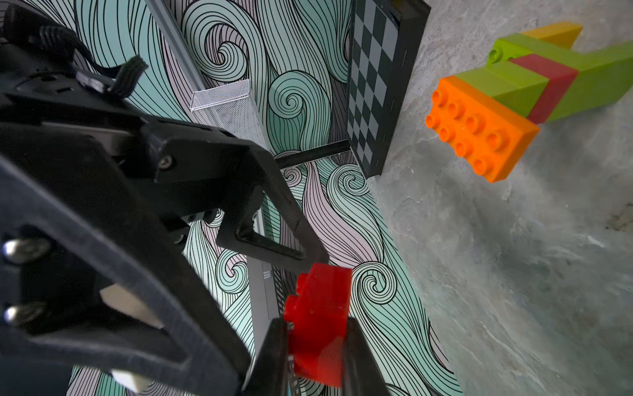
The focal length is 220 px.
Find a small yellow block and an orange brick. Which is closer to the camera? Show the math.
Small yellow block: at (559, 33), depth ≈ 15.9 cm
Orange brick: at (489, 135), depth ≈ 12.0 cm
Comparison: 12.0 < 15.9
Closer to the camera: orange brick
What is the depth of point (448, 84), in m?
0.14
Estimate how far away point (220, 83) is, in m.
0.60
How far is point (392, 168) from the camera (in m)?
0.52
